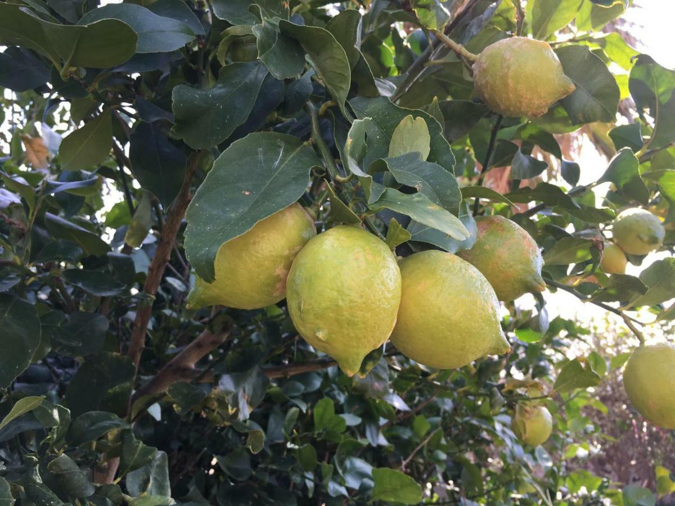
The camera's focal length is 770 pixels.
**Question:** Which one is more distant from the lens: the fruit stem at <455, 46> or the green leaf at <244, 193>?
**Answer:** fruit stem

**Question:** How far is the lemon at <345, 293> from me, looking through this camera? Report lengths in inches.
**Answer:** 17.5

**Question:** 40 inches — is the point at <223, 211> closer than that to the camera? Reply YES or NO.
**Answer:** YES

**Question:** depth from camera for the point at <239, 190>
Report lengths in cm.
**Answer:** 46.1

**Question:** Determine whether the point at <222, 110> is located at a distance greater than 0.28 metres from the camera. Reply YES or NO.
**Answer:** YES

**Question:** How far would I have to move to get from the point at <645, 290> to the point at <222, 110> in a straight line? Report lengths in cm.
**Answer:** 42.4

